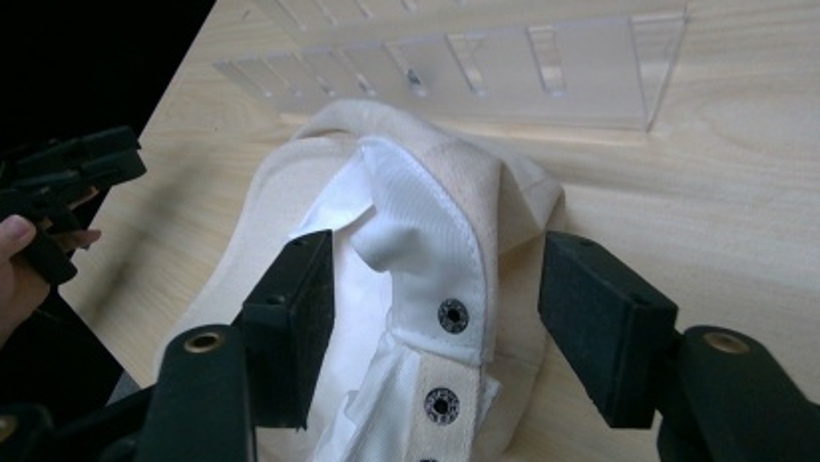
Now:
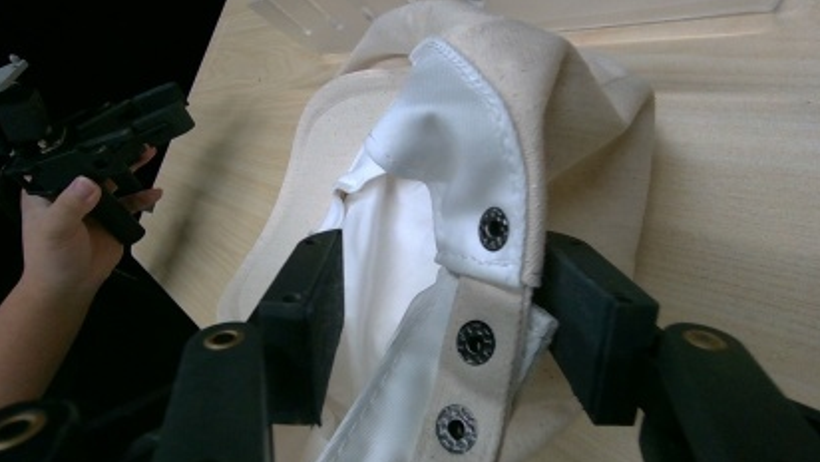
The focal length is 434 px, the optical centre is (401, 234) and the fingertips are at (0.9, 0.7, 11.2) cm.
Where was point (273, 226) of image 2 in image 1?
[221, 274]
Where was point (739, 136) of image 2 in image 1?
[623, 226]
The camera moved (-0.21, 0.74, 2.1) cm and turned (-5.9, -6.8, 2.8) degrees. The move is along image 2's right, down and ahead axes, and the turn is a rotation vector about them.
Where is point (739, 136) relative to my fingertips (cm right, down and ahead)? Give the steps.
Match in image 1: (623, 226)
Lens distortion: small
With the camera's turn undone = (623, 226) rotated by (5.9, 6.8, -2.8) degrees = (693, 166)
Disparity in x = 693 - 739 = -46 px
Pixels from centre = 693 - 401 = 292 px
Depth = (focal length * move right - pixels from centre * move ahead) / disparity = (434 * (-0.21) - 292 * 2.1) / (-46) = (-91.14 - 613.2) / (-46) = -704.34 / (-46) = 15.3 cm
Right of the camera: about 12.1 cm
Down from the camera: about -3.5 cm
Offset = (right, down, depth) - fingertips = (12.1, -3.5, 15.3) - (0.9, 0.7, 11.2) = (11.2, -4.2, 4.1) cm
If I closed now, would that point be between the fingertips? no
